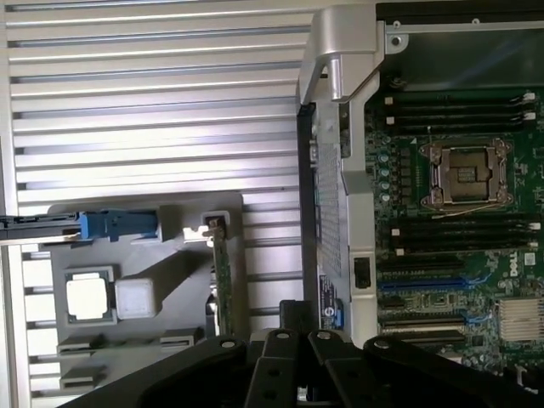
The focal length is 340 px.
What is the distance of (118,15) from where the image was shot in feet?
1.224

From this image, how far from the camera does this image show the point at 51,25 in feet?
1.226

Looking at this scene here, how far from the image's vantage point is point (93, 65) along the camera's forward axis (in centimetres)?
37.5

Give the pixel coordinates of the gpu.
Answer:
[222,280]

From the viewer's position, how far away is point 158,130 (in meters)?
0.377

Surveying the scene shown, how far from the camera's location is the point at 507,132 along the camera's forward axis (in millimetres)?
356

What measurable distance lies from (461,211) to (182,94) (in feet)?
1.087

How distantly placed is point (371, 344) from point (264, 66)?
0.338 metres

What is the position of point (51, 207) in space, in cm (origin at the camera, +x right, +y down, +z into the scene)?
(-24.8, 0.0, 37.3)

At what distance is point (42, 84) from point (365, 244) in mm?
393

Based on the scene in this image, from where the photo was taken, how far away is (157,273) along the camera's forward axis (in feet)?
0.850

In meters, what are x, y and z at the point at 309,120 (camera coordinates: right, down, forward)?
(0.039, -0.091, 0.351)

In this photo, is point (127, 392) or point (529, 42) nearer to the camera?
point (127, 392)

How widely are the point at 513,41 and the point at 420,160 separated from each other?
13.8cm

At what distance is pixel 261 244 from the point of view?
380 mm

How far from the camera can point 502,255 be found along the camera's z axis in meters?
0.360

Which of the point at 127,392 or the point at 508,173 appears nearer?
the point at 127,392

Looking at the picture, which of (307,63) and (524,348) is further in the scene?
(524,348)
